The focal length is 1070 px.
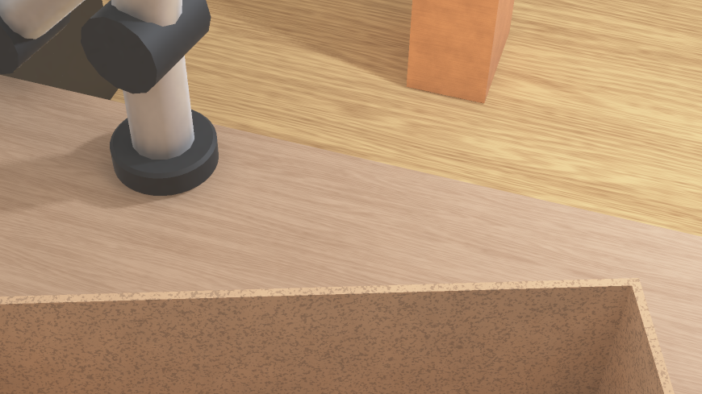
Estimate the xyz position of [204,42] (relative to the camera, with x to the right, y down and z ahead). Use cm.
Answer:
(-32.4, -34.2, 237.3)

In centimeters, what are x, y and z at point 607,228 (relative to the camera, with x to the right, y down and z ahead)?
(27.6, 3.4, 115.5)

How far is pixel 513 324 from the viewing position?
0.910 meters

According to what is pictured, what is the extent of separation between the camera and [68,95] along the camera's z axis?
4.235 feet

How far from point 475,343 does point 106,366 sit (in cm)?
31.9

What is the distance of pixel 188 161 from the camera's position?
45.88 inches

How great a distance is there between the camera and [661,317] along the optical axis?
3.518 ft

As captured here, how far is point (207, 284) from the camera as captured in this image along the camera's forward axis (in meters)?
1.091

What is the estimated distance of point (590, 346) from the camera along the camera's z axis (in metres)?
0.940

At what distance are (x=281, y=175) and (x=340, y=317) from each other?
1.124 ft

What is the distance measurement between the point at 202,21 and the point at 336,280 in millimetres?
297

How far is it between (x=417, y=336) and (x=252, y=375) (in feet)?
0.494

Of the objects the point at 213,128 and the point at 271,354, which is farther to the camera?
the point at 213,128

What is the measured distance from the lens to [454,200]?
1180 mm

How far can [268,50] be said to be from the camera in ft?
7.733

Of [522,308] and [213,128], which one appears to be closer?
[522,308]

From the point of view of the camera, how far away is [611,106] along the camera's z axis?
2245mm

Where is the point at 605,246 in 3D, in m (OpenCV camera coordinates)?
(0.269, 0.053, 1.136)

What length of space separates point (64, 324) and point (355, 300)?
239 mm

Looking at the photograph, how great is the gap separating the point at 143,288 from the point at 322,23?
4.698ft
